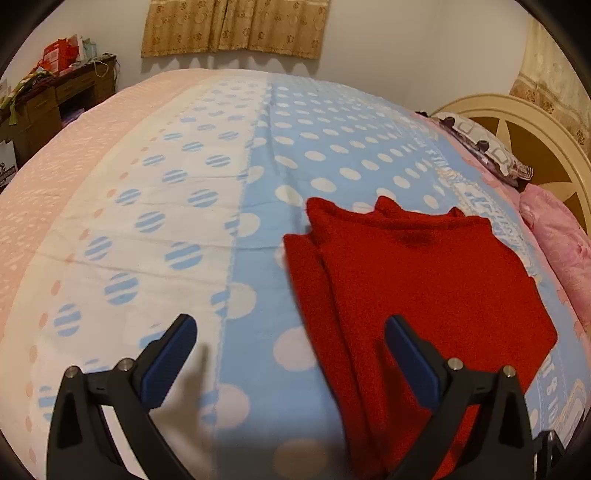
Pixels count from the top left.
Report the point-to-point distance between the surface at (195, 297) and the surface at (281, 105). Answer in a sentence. It's about 46 centimeters.
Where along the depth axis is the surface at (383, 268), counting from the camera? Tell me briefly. Depth: 17 centimeters.
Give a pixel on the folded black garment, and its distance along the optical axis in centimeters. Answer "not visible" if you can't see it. not visible
